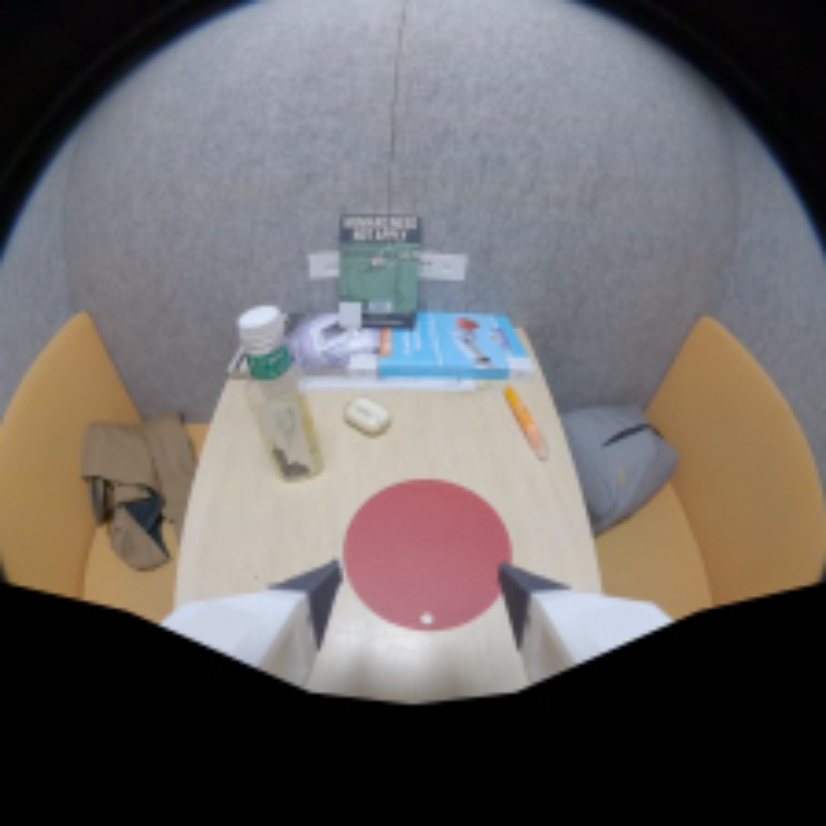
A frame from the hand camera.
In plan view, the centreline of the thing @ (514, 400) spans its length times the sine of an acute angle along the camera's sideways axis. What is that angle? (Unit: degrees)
15°

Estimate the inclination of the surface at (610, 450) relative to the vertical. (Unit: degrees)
78°

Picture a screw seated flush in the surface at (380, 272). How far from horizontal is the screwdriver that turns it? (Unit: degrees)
18°

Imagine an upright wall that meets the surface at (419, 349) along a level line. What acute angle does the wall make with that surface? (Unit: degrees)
89°

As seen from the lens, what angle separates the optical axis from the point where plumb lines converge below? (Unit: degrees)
45°

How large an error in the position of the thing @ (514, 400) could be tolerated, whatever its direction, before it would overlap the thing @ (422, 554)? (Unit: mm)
108 millimeters

